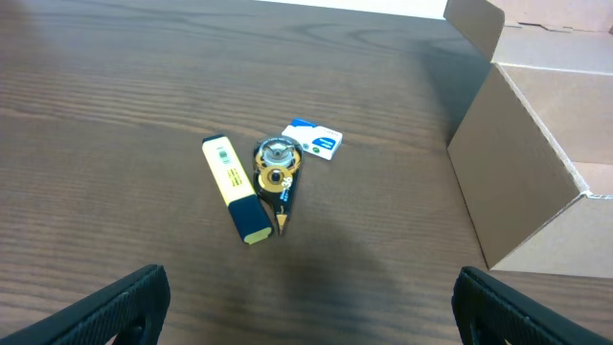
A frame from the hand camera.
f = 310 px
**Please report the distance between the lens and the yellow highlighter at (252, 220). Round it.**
24 cm

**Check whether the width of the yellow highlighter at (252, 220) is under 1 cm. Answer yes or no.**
no

